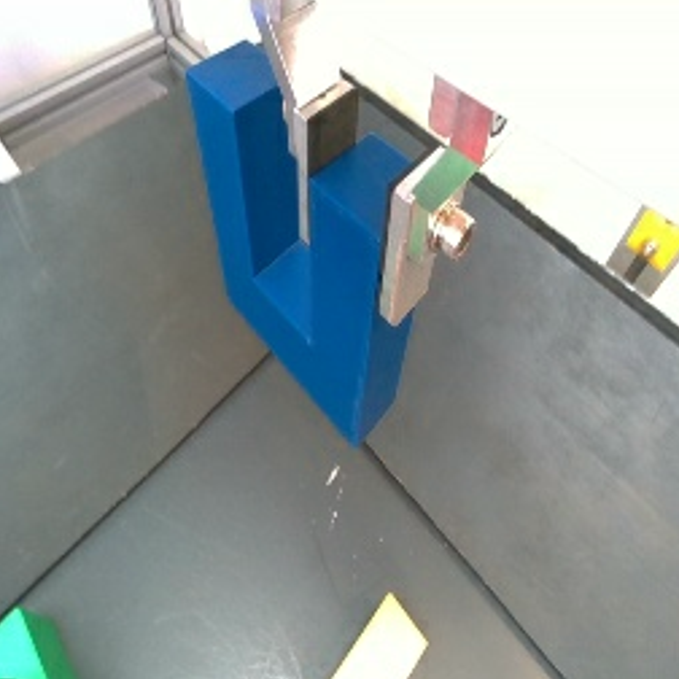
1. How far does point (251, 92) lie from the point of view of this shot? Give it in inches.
7in
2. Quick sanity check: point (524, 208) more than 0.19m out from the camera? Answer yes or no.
yes
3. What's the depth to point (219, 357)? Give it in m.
0.41m
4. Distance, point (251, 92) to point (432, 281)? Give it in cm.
24cm
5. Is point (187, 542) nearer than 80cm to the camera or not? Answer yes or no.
yes
